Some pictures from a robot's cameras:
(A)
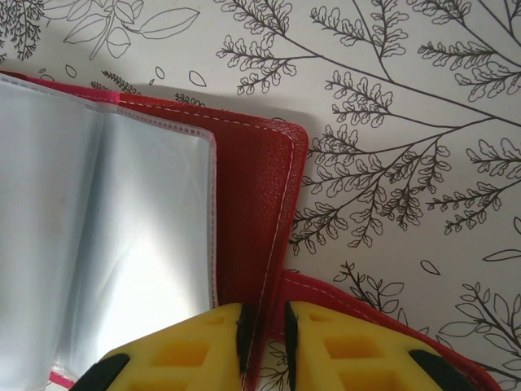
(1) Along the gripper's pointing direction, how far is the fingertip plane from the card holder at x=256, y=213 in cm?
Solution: ~1.2 cm
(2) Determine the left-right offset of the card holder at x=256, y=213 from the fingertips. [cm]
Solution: 0.3 cm left
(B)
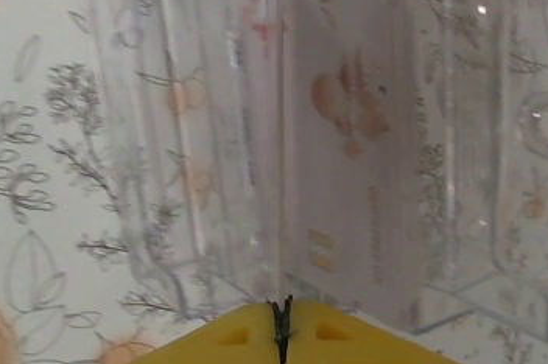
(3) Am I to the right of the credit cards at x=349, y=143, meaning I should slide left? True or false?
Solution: false
